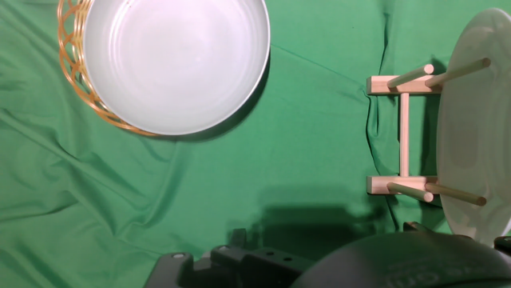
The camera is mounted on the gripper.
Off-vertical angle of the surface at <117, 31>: 72 deg
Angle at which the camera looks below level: 89 deg
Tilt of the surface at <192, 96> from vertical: 79 deg
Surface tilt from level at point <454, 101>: 85 deg
